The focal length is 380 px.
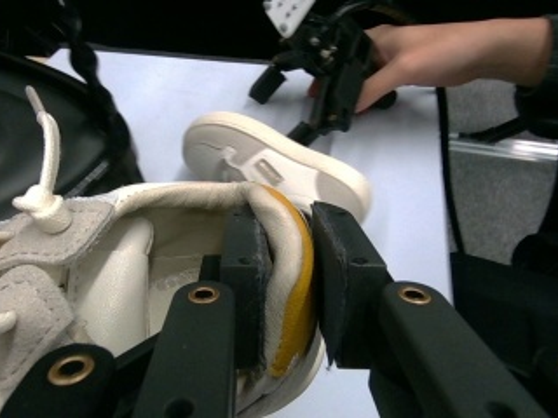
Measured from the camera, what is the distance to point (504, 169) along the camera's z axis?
4.136 feet

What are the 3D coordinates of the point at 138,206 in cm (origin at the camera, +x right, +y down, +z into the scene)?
(-4.0, -0.1, 10.5)

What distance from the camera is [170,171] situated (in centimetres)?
36.4

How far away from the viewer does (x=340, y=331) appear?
3.04 inches

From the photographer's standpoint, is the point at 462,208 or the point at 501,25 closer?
the point at 501,25

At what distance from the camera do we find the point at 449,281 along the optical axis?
292 millimetres

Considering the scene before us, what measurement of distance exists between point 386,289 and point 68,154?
0.23 metres

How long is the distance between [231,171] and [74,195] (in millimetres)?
113

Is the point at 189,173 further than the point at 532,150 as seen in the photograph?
No

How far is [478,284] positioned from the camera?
381 millimetres

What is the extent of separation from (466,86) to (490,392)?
1736mm

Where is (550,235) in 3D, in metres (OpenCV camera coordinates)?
(0.297, 0.030, 0.434)

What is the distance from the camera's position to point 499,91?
1.52 meters

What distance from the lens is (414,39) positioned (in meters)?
0.34

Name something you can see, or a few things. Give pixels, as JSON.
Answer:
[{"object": "shoe", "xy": [58, 279]}]

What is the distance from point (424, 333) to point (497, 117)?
1.60m

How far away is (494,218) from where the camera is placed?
3.760 ft

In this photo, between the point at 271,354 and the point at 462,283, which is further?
the point at 462,283
